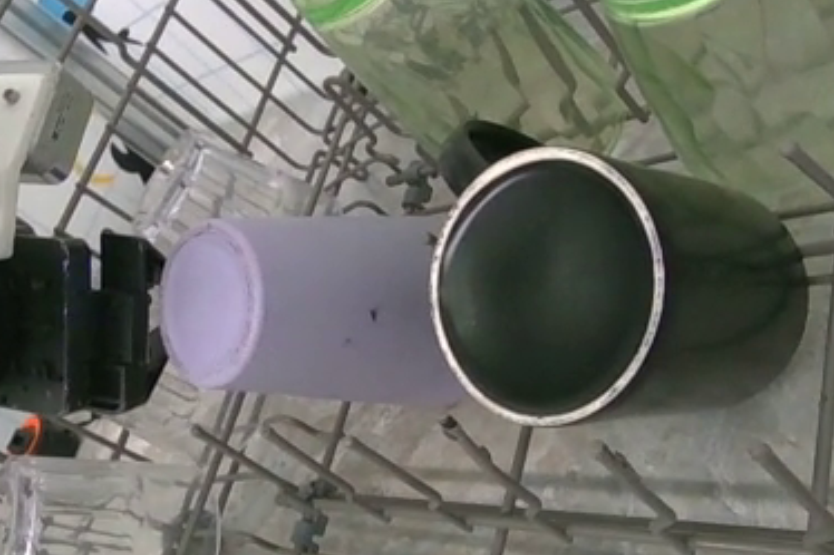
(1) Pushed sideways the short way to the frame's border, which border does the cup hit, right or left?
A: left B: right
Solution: A: left
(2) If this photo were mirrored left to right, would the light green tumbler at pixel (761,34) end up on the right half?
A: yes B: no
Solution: B: no
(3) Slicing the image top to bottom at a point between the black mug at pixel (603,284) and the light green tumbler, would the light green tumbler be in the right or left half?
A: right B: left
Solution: A: right
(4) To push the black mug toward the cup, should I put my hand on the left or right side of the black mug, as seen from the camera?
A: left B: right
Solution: B: right
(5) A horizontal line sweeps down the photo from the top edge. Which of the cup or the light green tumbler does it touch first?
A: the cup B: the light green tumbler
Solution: B: the light green tumbler
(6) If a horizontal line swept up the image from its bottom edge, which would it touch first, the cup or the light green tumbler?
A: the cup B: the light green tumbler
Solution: A: the cup
